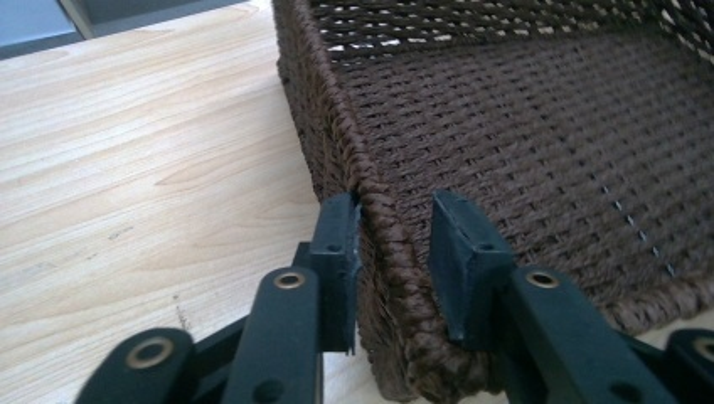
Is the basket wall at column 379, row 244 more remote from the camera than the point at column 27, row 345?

no

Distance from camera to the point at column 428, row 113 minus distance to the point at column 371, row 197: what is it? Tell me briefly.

by 0.157 m

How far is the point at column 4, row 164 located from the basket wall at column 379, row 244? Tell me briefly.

Roughly 0.284 m.

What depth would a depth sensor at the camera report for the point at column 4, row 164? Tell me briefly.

It's 0.241 m away.

